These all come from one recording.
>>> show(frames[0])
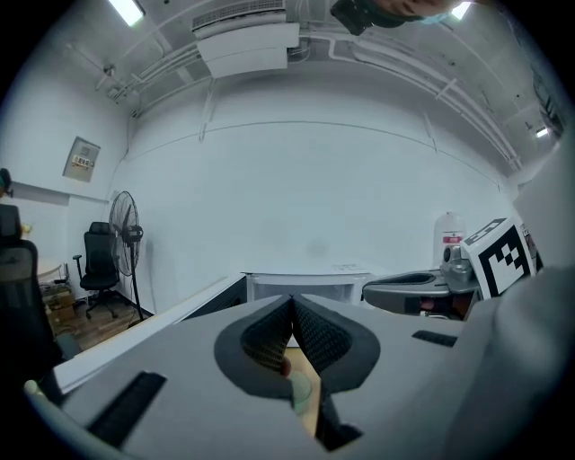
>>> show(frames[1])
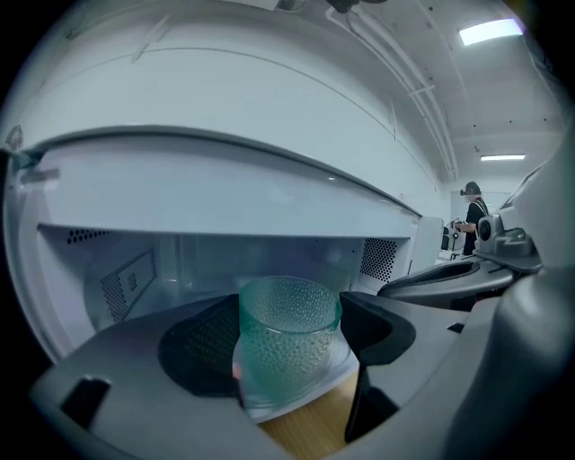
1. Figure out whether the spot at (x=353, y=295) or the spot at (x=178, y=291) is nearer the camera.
The spot at (x=353, y=295)
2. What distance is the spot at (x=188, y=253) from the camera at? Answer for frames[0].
Approximately 1022 mm
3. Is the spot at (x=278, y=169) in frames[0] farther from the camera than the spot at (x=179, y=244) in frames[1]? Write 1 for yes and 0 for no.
1
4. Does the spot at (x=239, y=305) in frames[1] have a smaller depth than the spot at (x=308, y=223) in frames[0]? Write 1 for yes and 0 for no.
1
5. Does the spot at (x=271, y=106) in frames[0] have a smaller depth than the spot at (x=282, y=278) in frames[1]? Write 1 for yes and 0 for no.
0
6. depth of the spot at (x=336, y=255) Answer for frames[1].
Approximately 232 mm
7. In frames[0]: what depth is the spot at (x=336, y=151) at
Approximately 1008 mm
